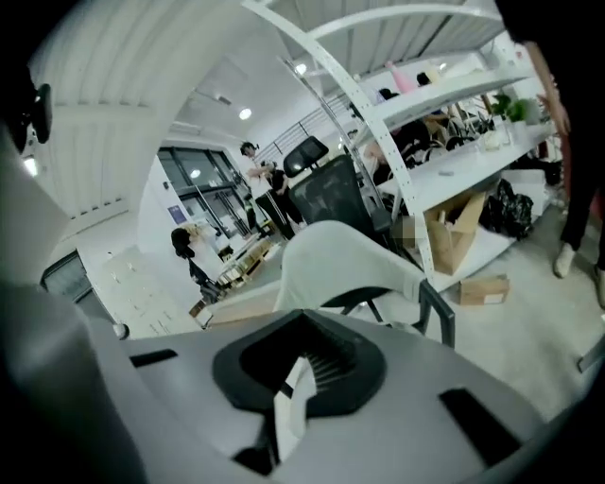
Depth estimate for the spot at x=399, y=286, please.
32.5 cm
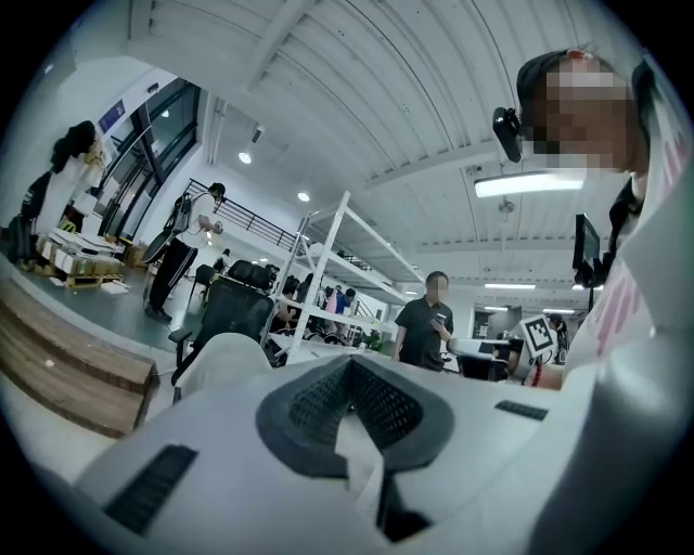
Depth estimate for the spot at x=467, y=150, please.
113.0 cm
